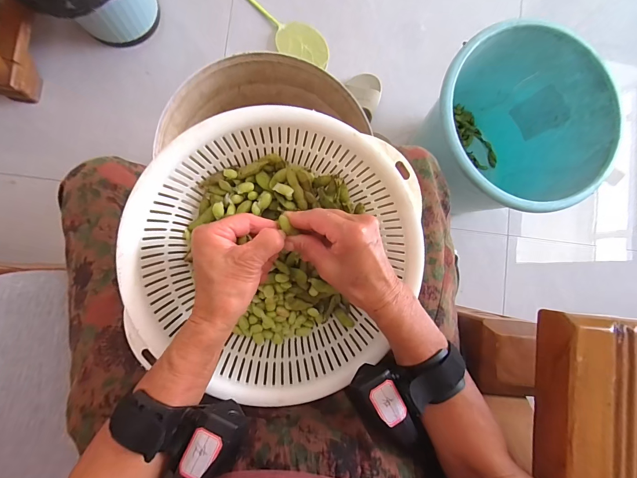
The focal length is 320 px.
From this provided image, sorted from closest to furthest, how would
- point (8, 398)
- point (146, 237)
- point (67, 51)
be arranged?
point (146, 237), point (8, 398), point (67, 51)

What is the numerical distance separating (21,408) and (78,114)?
69.9 centimetres

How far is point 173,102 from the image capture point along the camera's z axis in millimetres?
442

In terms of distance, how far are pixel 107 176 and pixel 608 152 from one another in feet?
2.551

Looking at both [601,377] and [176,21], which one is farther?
[176,21]

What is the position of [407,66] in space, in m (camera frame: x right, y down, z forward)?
(0.245, -0.470, 0.879)

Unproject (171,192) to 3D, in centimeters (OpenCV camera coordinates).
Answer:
(-13.9, -4.3, 31.2)

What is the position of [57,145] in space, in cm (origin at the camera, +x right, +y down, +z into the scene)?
(-61.7, -22.0, 79.2)

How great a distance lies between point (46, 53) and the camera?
29.19 inches

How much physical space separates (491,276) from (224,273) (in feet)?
2.569

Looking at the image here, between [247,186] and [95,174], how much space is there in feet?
0.546

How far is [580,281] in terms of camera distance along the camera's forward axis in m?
0.839

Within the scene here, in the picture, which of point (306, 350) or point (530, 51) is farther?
point (530, 51)

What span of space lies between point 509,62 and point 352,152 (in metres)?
0.557

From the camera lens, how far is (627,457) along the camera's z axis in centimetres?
25.0

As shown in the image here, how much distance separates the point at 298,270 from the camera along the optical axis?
349mm

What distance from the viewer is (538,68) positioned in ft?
2.108

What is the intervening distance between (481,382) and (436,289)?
5.09 inches

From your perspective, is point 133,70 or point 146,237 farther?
point 133,70

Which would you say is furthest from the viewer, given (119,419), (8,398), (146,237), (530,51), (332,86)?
(530,51)

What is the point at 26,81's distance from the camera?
28.65 inches

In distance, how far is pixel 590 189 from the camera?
0.551m

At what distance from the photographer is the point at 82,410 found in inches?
12.48
